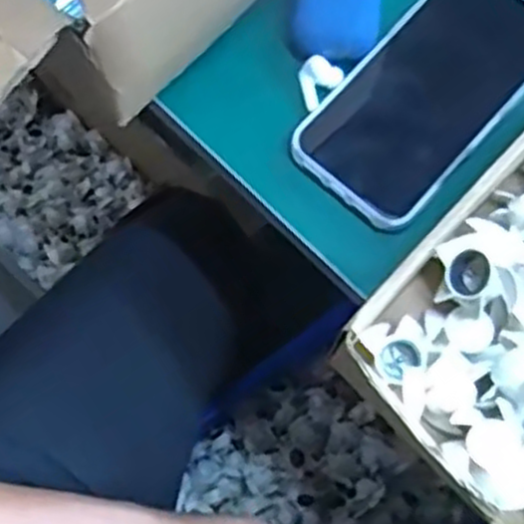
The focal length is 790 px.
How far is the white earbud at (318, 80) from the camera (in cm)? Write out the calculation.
Opposite edges: (342, 69), (306, 109)
Physical span: about 3.1 cm
Span in the image = sqrt((342 - 306)^2 + (109 - 69)^2) = 54 px
Distance from the camera = focal length * physical span / span in the image = 790 * 3.1 / 54 = 45.4 cm
